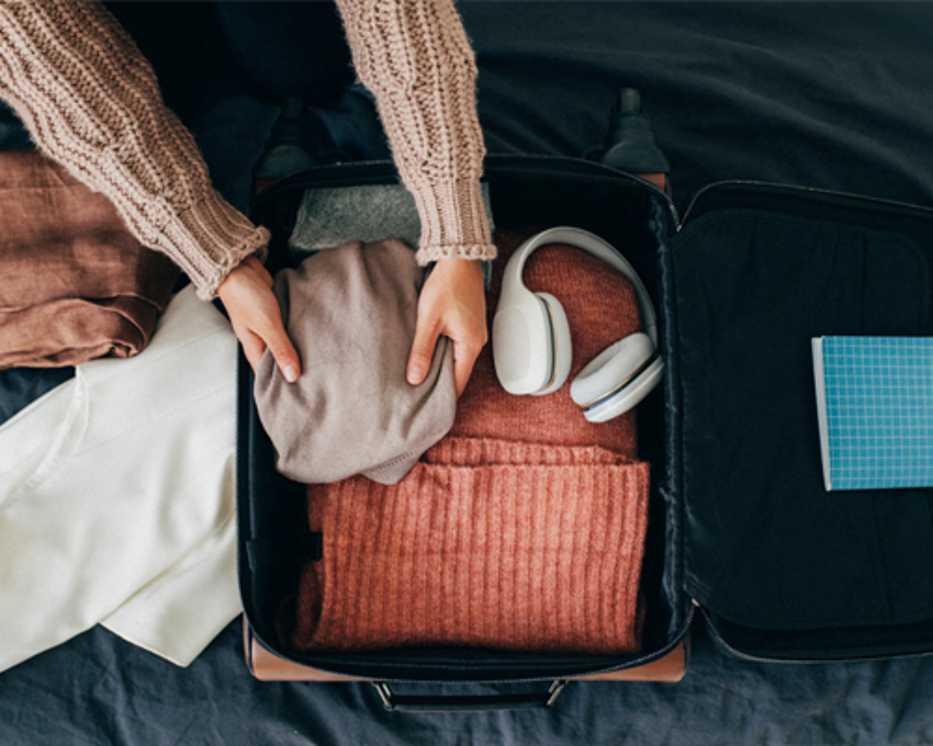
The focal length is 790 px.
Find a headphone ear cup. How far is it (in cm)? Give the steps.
Position in the image: (521, 342)
Edges: (521, 288), (523, 392)
Size in pixels = √((523 - 521)² + (392 - 288)²) = 104 px
Physical size ≈ 8.2 cm
Depth = focal length × physical size / size in pixels = 790 × 8.2 / 104 = 62.3 cm
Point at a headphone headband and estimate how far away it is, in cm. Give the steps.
Position in the image: (590, 248)
Edges: (527, 241), (654, 306)
Size in pixels = √((654 - 527)² + (306 - 241)²) = 143 px
Physical size ≈ 12.4 cm
Depth = focal length × physical size / size in pixels = 790 × 12.4 / 143 = 68.5 cm
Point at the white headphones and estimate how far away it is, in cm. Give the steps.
Position in the image: (551, 338)
Edges: (504, 273), (637, 403)
Size in pixels = √((637 - 504)² + (403 - 273)²) = 186 px
Physical size ≈ 14.6 cm
Depth = focal length × physical size / size in pixels = 790 × 14.6 / 186 = 62.0 cm
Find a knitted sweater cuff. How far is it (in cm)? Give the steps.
Position in the image: (211, 241)
Edges: (159, 247), (267, 232)
Size in pixels = √((267 - 159)² + (247 - 232)²) = 109 px
Physical size ≈ 8.0 cm
Depth = focal length × physical size / size in pixels = 790 × 8.0 / 109 = 58.0 cm
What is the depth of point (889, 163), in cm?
86.7
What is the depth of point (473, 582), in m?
0.645
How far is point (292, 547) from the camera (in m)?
0.640
